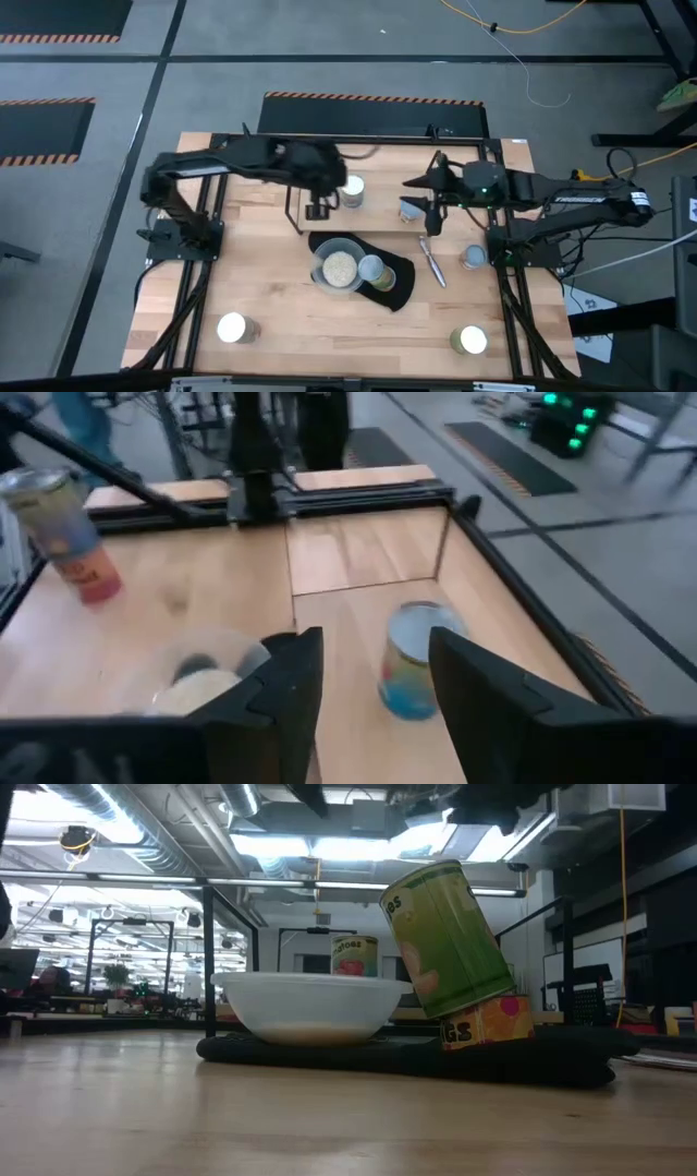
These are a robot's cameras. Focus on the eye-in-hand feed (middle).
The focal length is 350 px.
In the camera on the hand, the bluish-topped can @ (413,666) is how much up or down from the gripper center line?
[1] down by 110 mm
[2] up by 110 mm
[1]
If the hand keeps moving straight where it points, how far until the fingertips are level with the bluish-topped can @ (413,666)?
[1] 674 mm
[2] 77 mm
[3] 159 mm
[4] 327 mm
[3]
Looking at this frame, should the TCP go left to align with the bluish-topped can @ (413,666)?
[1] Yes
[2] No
[2]
